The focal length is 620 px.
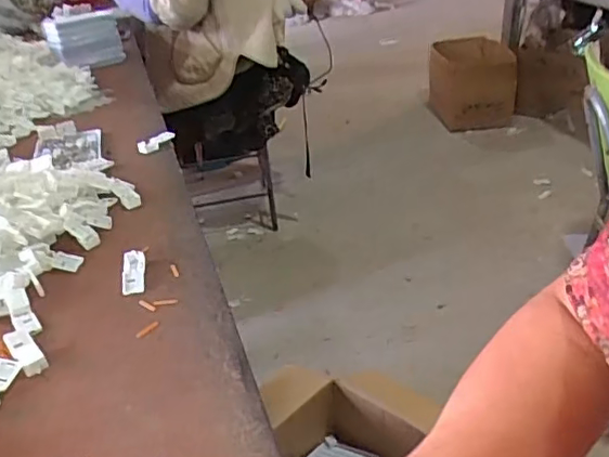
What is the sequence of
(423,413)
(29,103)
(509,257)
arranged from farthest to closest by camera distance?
(509,257) > (423,413) > (29,103)

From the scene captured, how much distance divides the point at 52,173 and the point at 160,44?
0.97 meters

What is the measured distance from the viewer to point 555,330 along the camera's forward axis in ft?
1.18

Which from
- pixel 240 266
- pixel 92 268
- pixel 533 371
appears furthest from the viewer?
pixel 240 266

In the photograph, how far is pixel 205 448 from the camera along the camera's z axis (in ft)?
1.38

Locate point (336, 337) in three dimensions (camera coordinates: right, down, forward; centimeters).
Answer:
(8.2, 28.0, 158.3)

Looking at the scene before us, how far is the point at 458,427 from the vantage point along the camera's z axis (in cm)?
32.4

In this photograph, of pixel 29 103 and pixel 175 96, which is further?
pixel 175 96

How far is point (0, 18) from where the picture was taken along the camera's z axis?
4.903ft

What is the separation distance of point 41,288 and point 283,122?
1.89m

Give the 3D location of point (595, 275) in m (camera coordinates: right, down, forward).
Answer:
(0.157, 0.025, 0.332)

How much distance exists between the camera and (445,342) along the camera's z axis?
5.268 ft

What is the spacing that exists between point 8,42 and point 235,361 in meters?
1.18

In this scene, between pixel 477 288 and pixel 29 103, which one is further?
pixel 477 288

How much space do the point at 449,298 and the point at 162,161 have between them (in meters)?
1.13

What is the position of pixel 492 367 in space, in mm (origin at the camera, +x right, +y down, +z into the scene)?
(109, 81, 358)

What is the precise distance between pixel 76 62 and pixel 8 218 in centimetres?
63.0

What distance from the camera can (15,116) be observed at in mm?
990

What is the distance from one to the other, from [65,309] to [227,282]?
3.878ft

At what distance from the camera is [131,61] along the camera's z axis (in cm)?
121.9

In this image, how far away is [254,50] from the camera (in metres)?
1.58

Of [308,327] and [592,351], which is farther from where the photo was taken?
[308,327]

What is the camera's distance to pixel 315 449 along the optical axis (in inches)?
48.42
